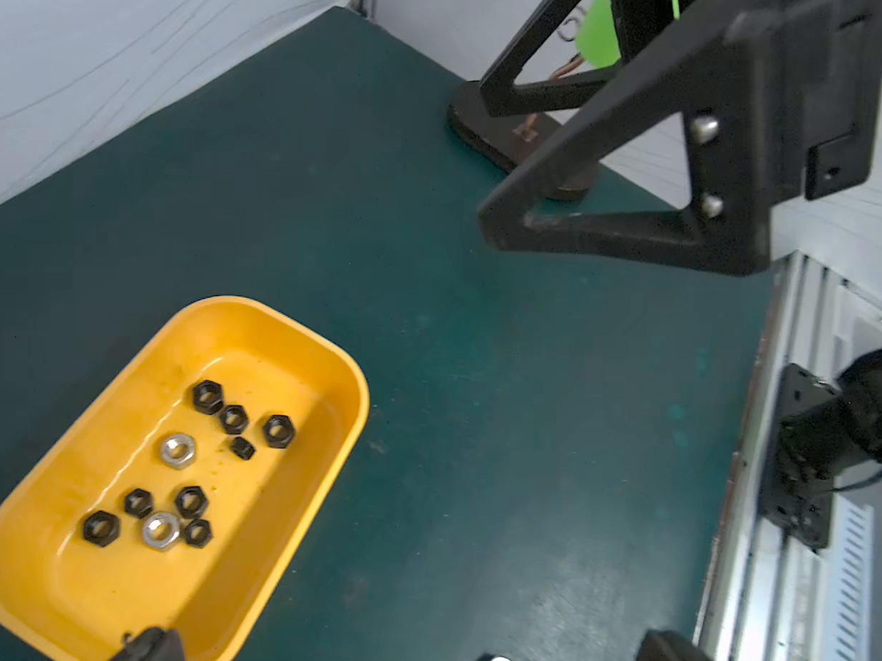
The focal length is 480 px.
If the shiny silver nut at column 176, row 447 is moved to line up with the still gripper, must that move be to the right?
yep
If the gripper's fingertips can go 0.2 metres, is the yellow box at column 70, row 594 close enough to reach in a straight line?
nope
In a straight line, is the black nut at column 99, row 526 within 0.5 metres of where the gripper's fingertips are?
yep
